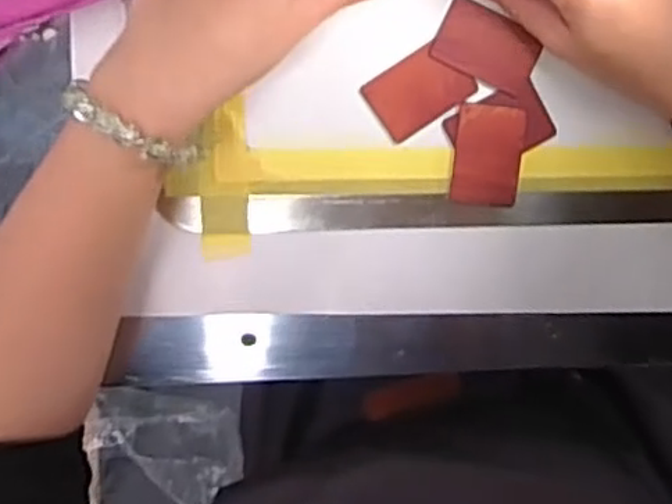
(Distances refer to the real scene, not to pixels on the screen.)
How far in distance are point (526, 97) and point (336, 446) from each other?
0.31m

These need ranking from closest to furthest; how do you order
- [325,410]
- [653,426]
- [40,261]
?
[40,261] → [653,426] → [325,410]

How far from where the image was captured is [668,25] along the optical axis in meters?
0.35

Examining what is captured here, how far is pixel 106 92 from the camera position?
1.170 ft

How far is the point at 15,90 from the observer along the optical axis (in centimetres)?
43.2

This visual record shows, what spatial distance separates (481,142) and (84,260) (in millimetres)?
192

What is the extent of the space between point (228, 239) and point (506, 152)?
0.489 feet

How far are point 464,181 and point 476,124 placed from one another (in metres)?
0.03

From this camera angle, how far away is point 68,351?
1.317ft

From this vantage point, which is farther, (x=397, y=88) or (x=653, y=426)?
(x=653, y=426)

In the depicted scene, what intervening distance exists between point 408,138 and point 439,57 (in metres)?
0.04

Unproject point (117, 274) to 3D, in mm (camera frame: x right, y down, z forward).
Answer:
(-95, 8, 394)

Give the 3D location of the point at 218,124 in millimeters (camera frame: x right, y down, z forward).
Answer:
(-57, -64, 421)

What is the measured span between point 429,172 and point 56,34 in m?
0.20

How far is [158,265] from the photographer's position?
44.2cm

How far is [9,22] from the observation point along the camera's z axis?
0.41 m

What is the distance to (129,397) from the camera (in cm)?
61.1

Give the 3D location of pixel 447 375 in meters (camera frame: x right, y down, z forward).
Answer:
(0.082, 0.088, 0.600)

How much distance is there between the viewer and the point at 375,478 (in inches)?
15.71

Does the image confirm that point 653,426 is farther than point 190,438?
No

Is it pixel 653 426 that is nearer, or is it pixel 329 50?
pixel 329 50

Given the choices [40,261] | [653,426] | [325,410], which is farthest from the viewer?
[325,410]

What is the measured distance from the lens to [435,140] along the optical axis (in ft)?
1.37
